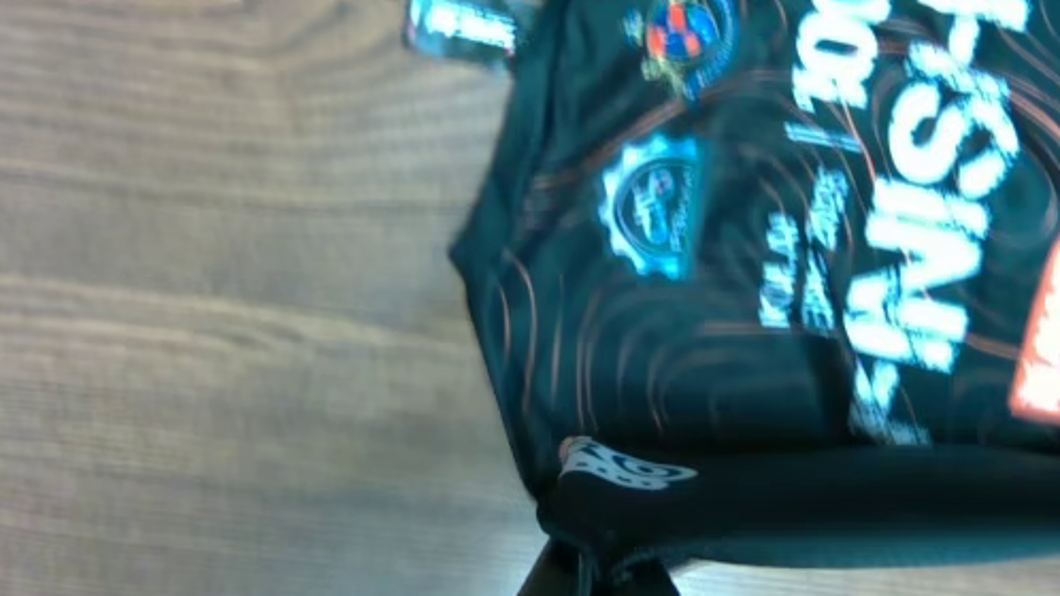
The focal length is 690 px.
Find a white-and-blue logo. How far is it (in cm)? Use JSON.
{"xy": [652, 179], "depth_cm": 27.9}
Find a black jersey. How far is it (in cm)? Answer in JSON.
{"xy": [880, 213], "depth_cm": 28.5}
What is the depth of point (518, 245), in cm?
27.8
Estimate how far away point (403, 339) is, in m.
0.278
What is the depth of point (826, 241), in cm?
28.5
